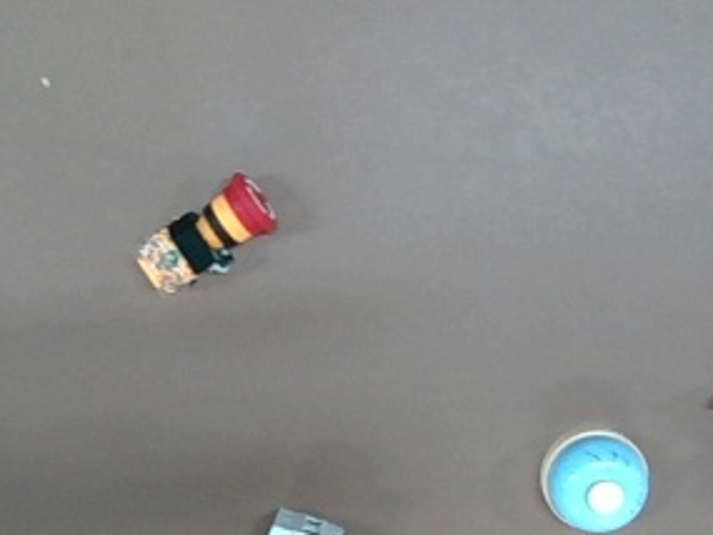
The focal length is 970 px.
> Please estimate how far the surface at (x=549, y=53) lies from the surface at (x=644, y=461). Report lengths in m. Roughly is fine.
0.25 m.
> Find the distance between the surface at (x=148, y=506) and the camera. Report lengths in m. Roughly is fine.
0.60 m.
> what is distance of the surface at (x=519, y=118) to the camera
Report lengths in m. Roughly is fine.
0.57 m.
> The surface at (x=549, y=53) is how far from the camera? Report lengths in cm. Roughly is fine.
57 cm.
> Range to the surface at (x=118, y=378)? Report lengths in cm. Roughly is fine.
59 cm.
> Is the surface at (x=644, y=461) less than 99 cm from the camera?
Yes.
